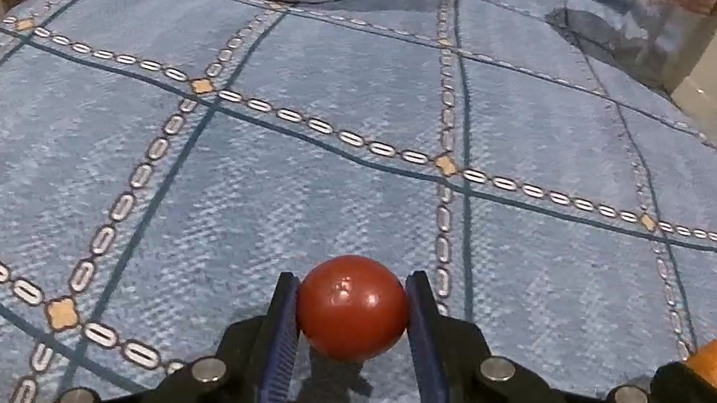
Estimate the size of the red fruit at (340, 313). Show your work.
True size ~ 3.0 cm
Endpoints: (301, 333), (402, 283)
Size in the image = sqrt((402 - 301)**2 + (333 - 283)**2) = 113 px
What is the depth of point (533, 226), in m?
0.197
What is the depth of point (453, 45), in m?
0.310
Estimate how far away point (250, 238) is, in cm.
16.3
